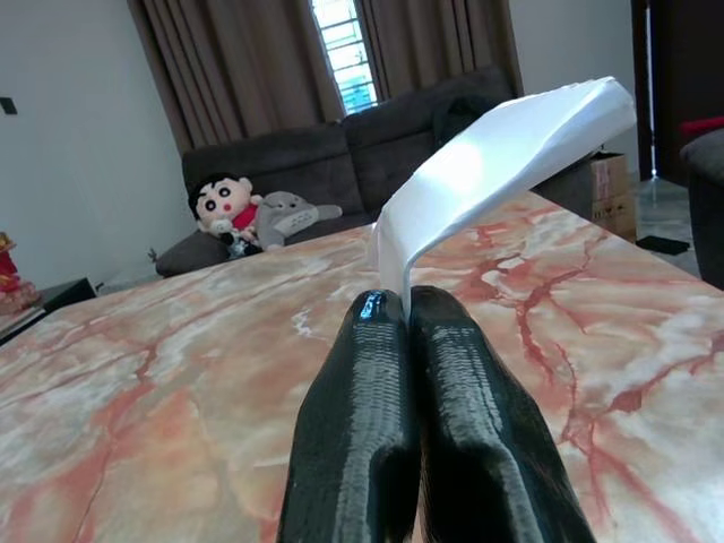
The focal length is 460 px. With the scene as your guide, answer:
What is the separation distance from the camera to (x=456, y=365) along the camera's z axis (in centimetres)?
6.5

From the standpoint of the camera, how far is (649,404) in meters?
0.264

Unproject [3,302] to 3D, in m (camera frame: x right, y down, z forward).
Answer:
(-1.217, 0.111, 1.529)

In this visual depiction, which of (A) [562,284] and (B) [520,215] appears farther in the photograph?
(B) [520,215]

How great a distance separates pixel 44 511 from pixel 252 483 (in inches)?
6.26

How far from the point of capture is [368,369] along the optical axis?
0.064 metres

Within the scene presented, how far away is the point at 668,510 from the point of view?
0.674ft

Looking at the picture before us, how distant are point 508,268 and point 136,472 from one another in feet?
1.252

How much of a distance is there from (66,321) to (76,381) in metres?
0.299

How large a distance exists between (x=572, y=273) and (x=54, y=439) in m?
0.499

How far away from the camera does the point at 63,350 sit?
62.1 cm

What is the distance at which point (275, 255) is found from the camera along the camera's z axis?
77.9cm

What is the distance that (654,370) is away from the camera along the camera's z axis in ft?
0.948

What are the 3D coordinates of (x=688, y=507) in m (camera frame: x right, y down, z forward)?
(0.145, 0.107, 0.205)

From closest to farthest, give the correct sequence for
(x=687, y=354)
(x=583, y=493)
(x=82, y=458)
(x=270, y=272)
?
(x=583, y=493) < (x=687, y=354) < (x=82, y=458) < (x=270, y=272)

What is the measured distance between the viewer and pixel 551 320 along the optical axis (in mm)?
369

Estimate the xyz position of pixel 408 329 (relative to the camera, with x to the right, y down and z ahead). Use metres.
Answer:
(0.008, 0.011, 0.083)

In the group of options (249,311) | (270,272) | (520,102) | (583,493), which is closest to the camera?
(520,102)

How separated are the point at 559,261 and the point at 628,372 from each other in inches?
7.57

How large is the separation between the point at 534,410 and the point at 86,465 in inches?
15.80

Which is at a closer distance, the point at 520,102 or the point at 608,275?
the point at 520,102

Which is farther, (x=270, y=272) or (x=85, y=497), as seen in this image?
(x=270, y=272)

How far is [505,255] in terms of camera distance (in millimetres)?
519
